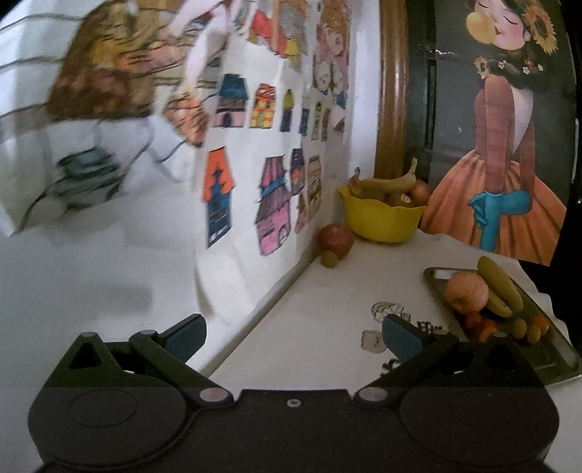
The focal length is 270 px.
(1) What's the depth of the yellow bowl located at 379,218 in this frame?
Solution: 54.5cm.
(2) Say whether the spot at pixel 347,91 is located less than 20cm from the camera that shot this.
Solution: No.
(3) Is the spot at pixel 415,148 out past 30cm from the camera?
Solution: Yes.
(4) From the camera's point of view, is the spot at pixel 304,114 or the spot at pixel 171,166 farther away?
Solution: The spot at pixel 304,114.
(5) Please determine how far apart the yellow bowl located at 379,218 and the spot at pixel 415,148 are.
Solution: 48.1cm.
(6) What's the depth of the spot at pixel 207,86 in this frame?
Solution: 17.6cm.
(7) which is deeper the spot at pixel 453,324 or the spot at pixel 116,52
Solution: The spot at pixel 453,324.
